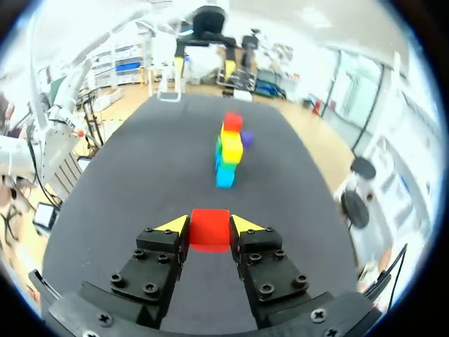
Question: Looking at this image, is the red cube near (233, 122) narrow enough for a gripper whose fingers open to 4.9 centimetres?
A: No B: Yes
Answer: B

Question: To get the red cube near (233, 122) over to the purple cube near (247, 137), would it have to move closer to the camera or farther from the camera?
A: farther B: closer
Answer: A

